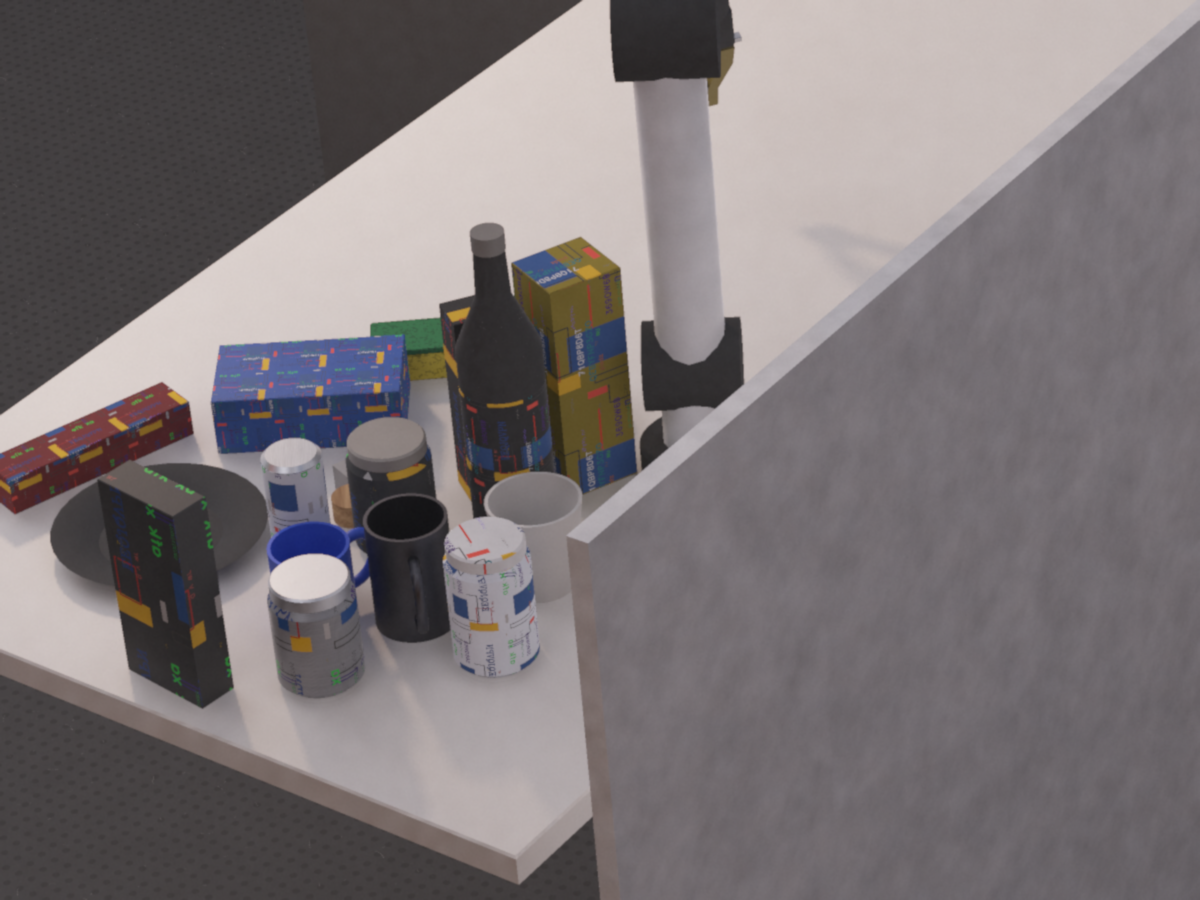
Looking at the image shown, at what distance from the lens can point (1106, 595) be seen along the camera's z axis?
12.865 feet

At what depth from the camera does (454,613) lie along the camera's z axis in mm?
3578

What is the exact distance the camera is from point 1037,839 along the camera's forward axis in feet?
12.942

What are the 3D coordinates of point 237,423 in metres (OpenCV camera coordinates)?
(-0.332, -0.024, 3.903)

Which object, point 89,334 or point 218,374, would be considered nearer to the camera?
point 218,374

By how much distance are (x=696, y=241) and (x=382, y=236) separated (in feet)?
2.122

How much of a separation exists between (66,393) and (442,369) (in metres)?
0.359

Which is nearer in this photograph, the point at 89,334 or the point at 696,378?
the point at 696,378

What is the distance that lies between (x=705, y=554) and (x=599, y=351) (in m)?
0.501

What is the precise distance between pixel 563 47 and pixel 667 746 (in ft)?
4.527

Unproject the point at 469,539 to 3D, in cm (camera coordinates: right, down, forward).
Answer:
(-10.9, 7.5, 356.2)

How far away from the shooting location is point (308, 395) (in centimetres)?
388.7

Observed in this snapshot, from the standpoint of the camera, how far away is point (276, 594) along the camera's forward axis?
355.0 cm

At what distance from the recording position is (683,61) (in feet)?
11.553

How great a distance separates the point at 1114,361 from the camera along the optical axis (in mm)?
3798

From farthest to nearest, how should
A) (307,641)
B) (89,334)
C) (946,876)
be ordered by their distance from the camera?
(89,334), (946,876), (307,641)

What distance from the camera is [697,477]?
3.249 meters

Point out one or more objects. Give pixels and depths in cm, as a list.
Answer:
- jar (315, 626): 354.9 cm
